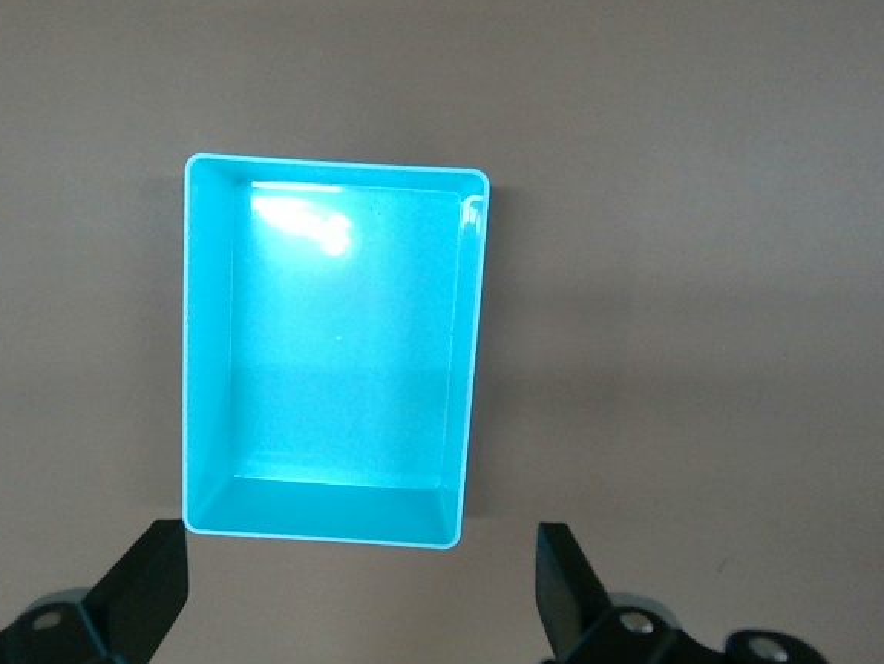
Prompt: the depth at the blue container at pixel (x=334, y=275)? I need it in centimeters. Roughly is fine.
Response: 58 cm.

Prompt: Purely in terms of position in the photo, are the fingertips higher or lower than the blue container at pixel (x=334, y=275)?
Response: Lower.

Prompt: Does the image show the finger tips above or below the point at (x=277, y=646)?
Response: Above.

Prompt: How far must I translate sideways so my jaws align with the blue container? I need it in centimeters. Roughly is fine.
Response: Left by 5 cm.

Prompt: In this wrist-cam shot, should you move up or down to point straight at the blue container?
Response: Up.

